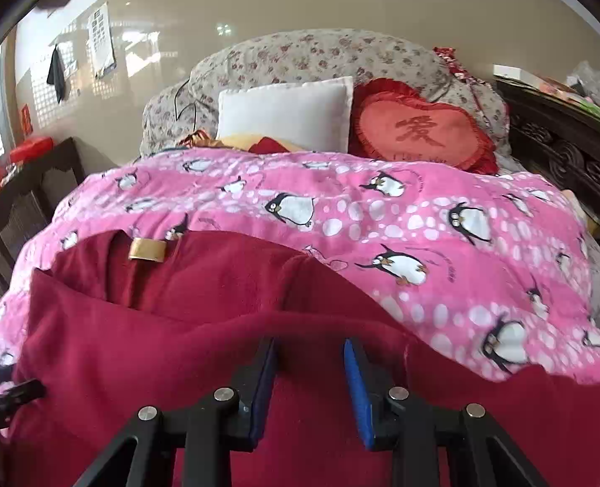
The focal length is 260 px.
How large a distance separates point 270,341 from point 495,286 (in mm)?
181

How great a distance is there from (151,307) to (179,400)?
0.296ft

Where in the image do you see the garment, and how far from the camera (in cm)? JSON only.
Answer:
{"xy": [159, 343], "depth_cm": 13.9}

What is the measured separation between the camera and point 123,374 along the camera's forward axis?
13.0 cm

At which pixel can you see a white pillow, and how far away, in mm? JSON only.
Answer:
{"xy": [284, 112], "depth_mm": 634}

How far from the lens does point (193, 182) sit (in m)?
0.357

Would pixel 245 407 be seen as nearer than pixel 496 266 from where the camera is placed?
Yes

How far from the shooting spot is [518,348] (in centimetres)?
13.5

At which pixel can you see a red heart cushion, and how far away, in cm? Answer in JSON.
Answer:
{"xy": [422, 129], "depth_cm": 58.0}

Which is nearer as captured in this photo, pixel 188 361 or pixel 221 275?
pixel 188 361

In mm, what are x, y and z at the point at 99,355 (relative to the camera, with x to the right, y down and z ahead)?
(-161, 81, 145)

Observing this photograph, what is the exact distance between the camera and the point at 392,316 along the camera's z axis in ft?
0.488

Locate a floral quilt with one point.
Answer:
(305,54)

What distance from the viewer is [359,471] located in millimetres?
78

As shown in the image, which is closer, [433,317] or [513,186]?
[433,317]

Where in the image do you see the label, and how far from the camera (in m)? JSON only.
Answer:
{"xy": [148, 248], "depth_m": 0.203}

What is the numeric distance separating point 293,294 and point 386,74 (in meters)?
0.802

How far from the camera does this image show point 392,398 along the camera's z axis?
6.6 cm

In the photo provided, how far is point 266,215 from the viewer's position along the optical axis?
24.7cm

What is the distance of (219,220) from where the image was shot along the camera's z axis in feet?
0.767

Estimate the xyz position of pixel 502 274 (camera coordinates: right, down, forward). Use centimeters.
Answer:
(17.7, 2.0, 17.6)

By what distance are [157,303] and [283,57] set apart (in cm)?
82.1

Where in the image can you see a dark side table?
(24,184)
